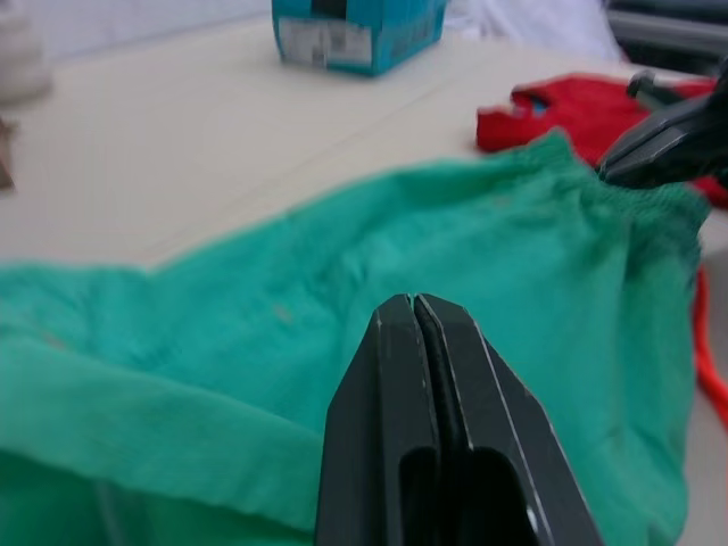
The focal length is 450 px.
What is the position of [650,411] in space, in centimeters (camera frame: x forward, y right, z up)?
(15.7, 10.2, -4.9)

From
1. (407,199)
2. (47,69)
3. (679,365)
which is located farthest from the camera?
(47,69)

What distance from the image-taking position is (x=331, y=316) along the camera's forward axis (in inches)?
7.43

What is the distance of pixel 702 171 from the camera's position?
21.5 cm

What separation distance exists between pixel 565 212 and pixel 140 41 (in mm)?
587

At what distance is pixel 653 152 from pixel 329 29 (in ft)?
1.303

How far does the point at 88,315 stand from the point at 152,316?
0.026 meters

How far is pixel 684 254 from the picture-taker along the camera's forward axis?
0.219m

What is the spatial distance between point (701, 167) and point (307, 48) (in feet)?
1.464

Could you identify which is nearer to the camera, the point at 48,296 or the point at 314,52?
the point at 48,296

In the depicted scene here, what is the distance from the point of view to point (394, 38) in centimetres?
50.9

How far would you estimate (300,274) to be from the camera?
0.685 feet

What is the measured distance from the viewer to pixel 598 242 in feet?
0.724

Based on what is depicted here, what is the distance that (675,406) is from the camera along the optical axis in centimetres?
16.1

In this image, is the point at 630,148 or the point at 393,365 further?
the point at 630,148

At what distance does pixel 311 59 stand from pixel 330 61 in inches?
1.26

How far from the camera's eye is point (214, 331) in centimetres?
17.9

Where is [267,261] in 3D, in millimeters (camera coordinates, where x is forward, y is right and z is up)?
(213, -45, 5)

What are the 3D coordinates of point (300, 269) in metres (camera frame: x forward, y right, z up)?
(0.210, -0.029, 0.001)

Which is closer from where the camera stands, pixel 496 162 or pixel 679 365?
pixel 679 365

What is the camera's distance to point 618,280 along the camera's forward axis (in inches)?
8.06

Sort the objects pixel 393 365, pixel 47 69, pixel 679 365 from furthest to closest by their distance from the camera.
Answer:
pixel 47 69 > pixel 679 365 > pixel 393 365

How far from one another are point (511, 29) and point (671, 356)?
840mm
